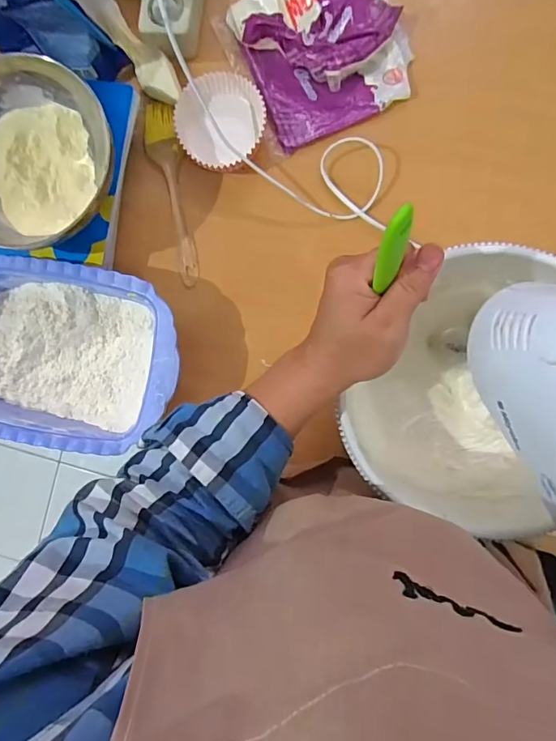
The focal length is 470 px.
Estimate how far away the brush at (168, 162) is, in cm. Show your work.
Edges: (153, 99), (189, 286)
Physical size across the view ≈ 21.0 cm
Size in the image = √((189 − 153)² + (286 − 99)²) = 190 px
Depth = focal length × physical size ÷ size in the image = 470 × 21.0 ÷ 190 = 51.9 cm
